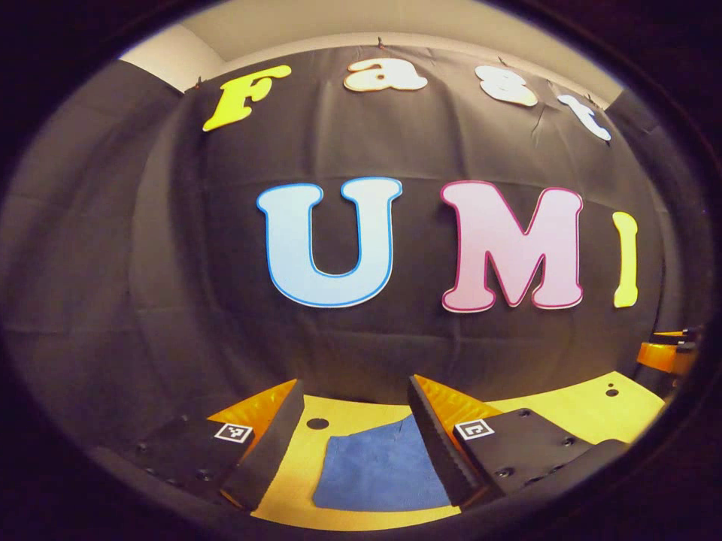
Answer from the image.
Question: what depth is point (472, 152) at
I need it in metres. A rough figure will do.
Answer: 0.39 metres

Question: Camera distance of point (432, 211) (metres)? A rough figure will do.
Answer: 0.44 metres

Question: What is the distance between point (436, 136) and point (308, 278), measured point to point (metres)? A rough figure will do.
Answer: 0.44 metres

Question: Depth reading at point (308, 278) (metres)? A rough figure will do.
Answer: 0.50 metres

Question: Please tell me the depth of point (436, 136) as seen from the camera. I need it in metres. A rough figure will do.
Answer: 0.40 metres

